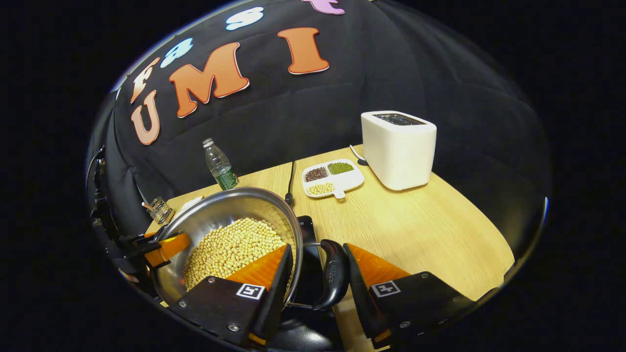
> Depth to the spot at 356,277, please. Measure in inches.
3.2 inches.
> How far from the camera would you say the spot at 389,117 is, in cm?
31.1 centimeters.
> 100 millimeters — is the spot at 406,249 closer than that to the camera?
Nope.
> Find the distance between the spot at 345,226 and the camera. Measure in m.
0.268 meters.
